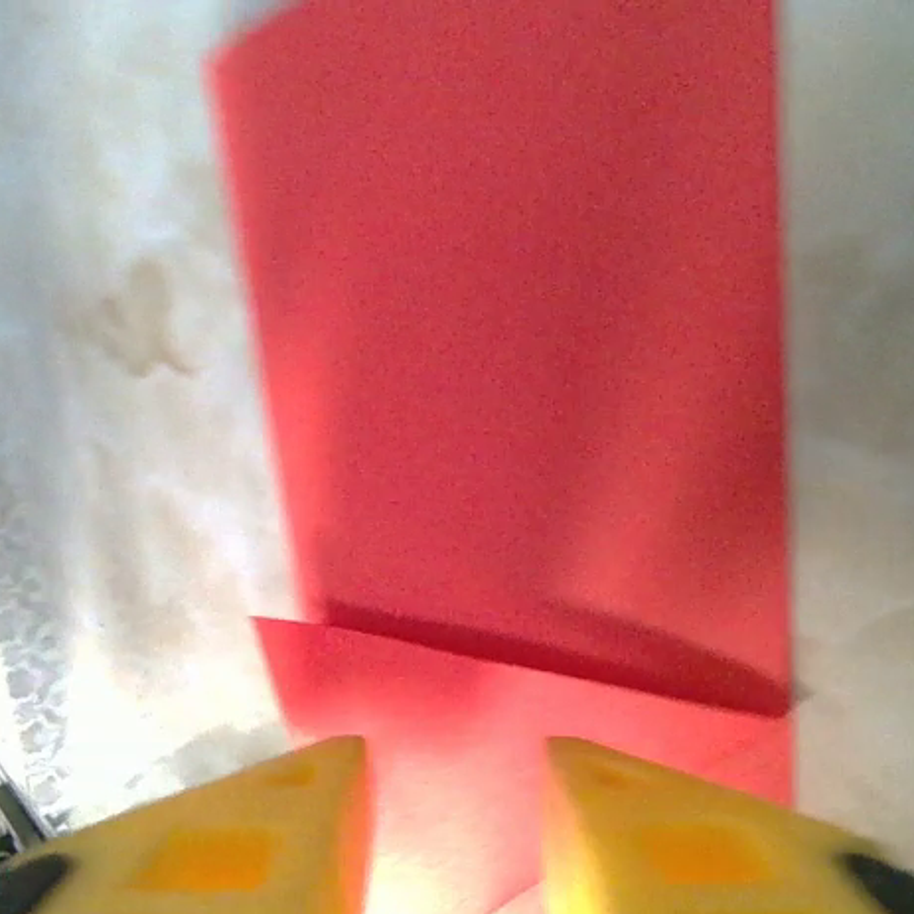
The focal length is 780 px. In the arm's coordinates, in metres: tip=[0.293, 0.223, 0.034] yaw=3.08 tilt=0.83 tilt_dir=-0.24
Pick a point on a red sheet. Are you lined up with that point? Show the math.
Red sheet: at (506, 206)
Spot straight below the gripper: (579, 698)
Gap right in the image ≈ -0.014 m
Gap up in the image ≈ 0.065 m
Image right, in the arm's axes = (cos(yaw), sin(yaw)) = (cos(3.08), sin(3.08)) = (-0.998, 0.062)
Image up, in the arm's axes = (-sin(yaw), cos(yaw)) = (-0.062, -0.998)
Move = gap right * image right + gap up * image up = -0.014 * (-0.998, 0.062) + 0.065 * (-0.062, -0.998) = (0.010, -0.066) m
New position = tip + move = (0.293, 0.223) + (0.010, -0.066) = (0.303, 0.157) m
Length of the move = sqrt(0.010^2 + (-0.066)^2) = 0.067 m
Lined up (within 0.02 m)? 0.067 >= 0.02, so no
